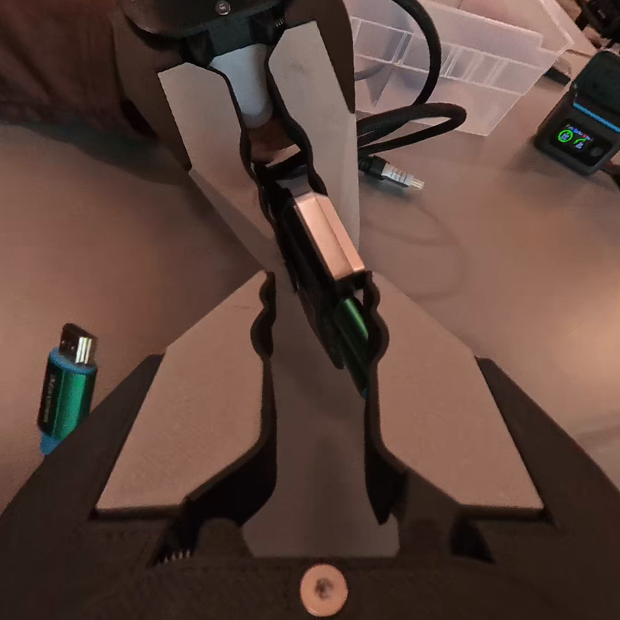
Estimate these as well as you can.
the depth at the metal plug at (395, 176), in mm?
The metal plug at (395, 176) sits about 332 mm away.
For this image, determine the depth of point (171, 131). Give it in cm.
Approximately 16.3 cm.
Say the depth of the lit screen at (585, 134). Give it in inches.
Looks like 16.1 in.
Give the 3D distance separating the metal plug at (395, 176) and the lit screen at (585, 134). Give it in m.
About 0.236 m apart.
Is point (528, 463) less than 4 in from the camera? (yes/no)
yes
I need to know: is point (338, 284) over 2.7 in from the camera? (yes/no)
yes
